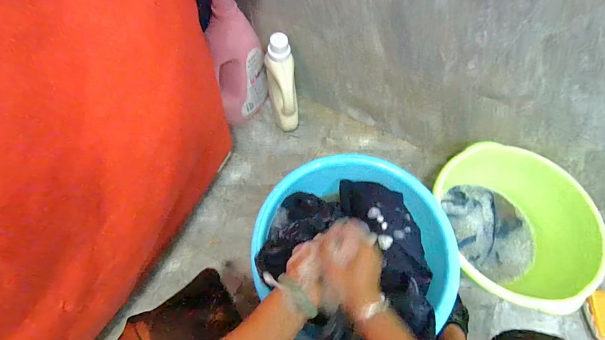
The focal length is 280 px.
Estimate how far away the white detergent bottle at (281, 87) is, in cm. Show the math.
Endpoints: (274, 32), (289, 131)
Physical span ≈ 29.4 cm
Span in pixels = √((289 − 274)² + (131 − 32)²) = 100 px
Depth = focal length × physical span ÷ span in pixels = 280 × 29.4 ÷ 100 = 82.3 cm
